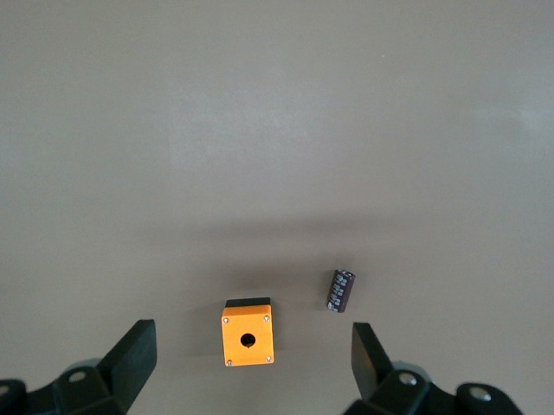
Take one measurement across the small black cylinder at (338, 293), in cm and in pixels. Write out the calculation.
Real size ≈ 6.7 cm
Endpoints: (333, 311), (346, 271)
Apparent size = √((346 - 333)² + (311 - 271)²) = 42 px
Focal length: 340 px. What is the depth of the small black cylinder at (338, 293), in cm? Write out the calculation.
Depth = focal length × real size / apparent size = 340 × 6.7 / 42 = 54.2 cm
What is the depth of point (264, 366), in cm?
55.7
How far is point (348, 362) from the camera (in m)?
0.562
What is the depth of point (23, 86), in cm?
48.4
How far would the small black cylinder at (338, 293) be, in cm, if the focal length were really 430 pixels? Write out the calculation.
Depth = focal length × real size / apparent size = 430 × 6.7 / 42 = 68.6 cm
